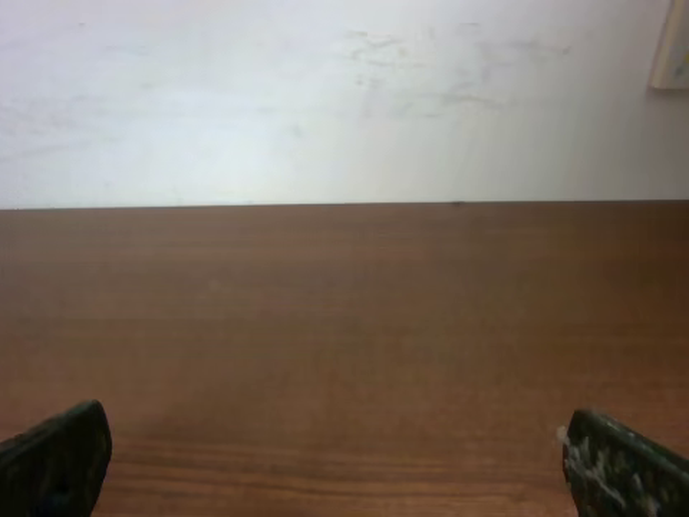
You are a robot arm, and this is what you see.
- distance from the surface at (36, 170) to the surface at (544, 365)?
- 662 mm
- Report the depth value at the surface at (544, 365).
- 352 mm
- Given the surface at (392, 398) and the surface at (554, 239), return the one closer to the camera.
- the surface at (392, 398)
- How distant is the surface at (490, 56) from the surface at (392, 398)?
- 414 mm
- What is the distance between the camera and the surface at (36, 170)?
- 624 mm
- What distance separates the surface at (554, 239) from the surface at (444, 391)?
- 282 mm
